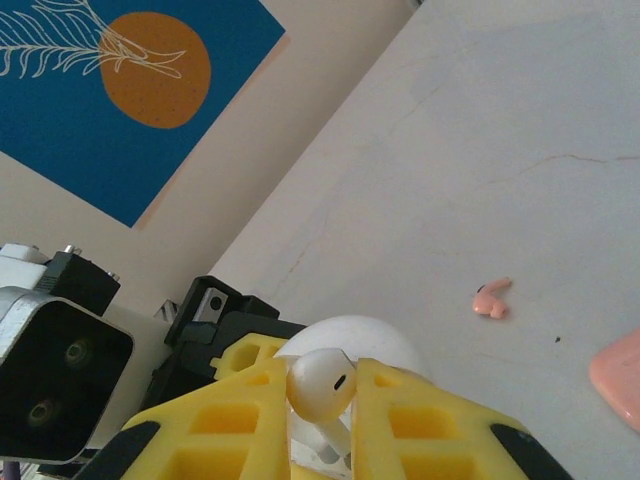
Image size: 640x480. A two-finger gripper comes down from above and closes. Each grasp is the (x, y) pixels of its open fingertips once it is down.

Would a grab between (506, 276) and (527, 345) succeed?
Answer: No

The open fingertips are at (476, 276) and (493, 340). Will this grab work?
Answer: Yes

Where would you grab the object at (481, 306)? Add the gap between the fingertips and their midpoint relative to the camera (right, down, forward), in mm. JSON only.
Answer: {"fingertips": [[455, 290], [541, 318]], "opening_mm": 66, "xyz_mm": [123, 44, 273]}

